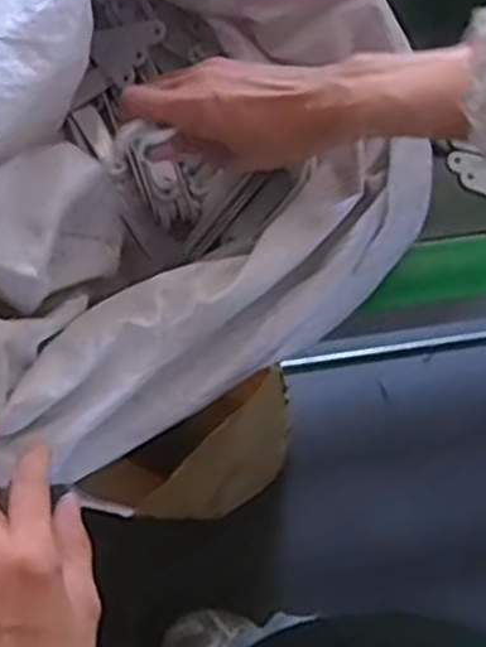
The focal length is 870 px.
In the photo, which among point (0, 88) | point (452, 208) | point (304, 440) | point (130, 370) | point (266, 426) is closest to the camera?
point (0, 88)

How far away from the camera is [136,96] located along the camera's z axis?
0.485m

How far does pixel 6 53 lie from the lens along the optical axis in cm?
41.7

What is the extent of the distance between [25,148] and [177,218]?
0.140 m

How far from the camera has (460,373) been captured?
146.5 cm

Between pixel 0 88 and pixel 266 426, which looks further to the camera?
pixel 266 426

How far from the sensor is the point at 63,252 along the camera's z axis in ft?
1.666

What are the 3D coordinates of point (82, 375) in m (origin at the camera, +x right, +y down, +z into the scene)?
(-0.087, 0.028, 0.470)

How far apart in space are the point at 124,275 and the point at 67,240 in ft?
0.281

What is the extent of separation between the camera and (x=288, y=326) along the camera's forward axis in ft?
1.704

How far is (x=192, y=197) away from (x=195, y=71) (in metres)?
0.126

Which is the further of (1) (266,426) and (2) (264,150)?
(1) (266,426)

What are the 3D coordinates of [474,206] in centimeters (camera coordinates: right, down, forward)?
(16.7, -8.7, 64.6)

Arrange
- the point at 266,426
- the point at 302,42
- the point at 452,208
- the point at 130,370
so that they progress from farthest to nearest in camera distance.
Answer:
the point at 266,426 → the point at 452,208 → the point at 302,42 → the point at 130,370

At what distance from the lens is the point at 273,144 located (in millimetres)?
482

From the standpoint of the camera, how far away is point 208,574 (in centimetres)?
134.1

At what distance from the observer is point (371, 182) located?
0.536 metres

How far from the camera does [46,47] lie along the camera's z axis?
0.435m

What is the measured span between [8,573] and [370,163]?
31.6cm

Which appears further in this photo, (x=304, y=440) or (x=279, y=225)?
(x=304, y=440)

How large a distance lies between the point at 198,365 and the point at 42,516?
0.143 metres

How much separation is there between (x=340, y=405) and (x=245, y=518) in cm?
24.0

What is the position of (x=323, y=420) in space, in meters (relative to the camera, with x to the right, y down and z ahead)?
(0.125, 0.151, 1.416)
